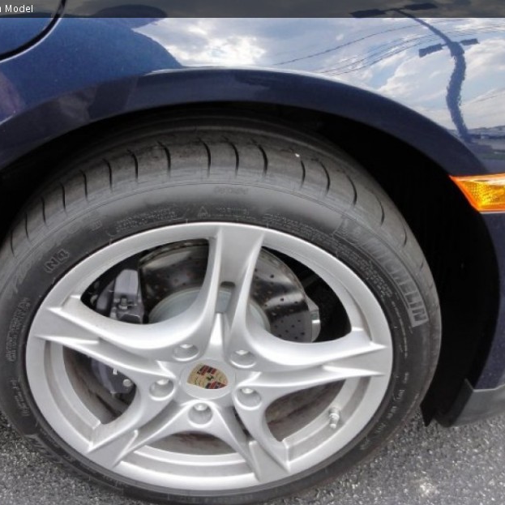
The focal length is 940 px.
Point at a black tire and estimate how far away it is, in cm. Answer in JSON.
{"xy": [209, 193], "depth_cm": 113.7}
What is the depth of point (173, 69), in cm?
106.3
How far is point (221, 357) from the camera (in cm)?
126.1
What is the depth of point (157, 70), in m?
1.064
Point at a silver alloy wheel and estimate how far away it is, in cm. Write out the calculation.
Pixel: (217, 352)
Edges: (29, 371), (389, 365)
Size in pixels = sqrt((389 - 29)^2 + (371 - 365)^2) = 360 px
Actual size ≈ 49.0 cm
Depth = focal length * actual size / size in pixels = 940 * 49.0 / 360 = 127.9 cm
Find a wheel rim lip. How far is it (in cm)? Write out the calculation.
Pixel: (200, 465)
Edges: (28, 381), (391, 352)
Size in pixels = sqrt((391 - 28)^2 + (381 - 352)^2) = 364 px
Actual size ≈ 50.8 cm
Depth = focal length * actual size / size in pixels = 940 * 50.8 / 364 = 131.2 cm
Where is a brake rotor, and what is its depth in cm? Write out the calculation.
Pixel: (267, 289)
Edges: (139, 268), (317, 310)
Size in pixels = sqrt((317 - 139)^2 + (310 - 268)^2) = 183 px
Actual size ≈ 25.4 cm
Depth = focal length * actual size / size in pixels = 940 * 25.4 / 183 = 130.5 cm
